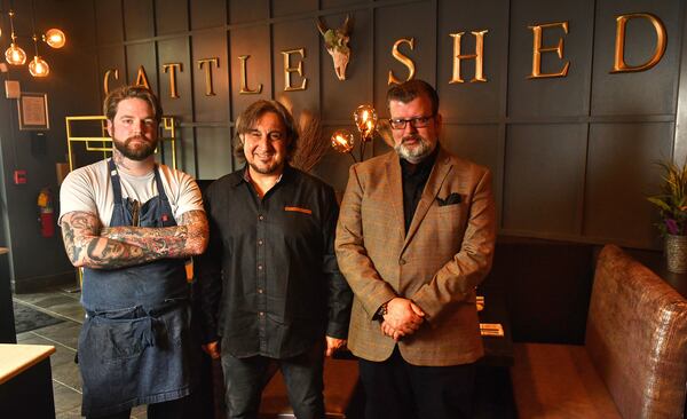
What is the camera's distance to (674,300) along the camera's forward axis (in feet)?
5.88

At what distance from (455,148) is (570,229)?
1015 mm

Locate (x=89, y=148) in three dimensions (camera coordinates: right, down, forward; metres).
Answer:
(-2.95, -0.71, 5.74)

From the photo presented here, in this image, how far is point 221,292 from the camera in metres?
1.88

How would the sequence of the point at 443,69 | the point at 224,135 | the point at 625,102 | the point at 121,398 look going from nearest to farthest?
the point at 121,398
the point at 625,102
the point at 443,69
the point at 224,135

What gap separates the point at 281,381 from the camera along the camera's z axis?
2.32 meters

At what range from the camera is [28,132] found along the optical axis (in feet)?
17.4

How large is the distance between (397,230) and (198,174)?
13.2 ft

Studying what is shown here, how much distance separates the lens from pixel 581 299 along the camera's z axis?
10.2 feet

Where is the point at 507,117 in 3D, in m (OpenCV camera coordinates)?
(1.18, -0.66, 3.54)

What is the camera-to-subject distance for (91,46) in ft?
19.3

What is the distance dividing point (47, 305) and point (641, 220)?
17.3ft

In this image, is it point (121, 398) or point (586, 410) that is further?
point (586, 410)

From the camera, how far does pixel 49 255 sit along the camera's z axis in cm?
561

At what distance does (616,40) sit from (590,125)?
0.53m

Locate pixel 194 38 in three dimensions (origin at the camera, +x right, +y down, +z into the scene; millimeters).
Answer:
(-1543, -1768, 5086)

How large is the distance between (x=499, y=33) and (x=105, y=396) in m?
3.24

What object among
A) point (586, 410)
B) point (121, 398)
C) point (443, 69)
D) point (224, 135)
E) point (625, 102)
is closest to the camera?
point (121, 398)

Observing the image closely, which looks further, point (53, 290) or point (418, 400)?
point (53, 290)

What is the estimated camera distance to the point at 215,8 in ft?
16.2

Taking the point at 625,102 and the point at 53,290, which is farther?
the point at 53,290

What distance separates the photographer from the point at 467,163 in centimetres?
177

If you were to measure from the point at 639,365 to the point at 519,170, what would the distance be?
6.18 ft
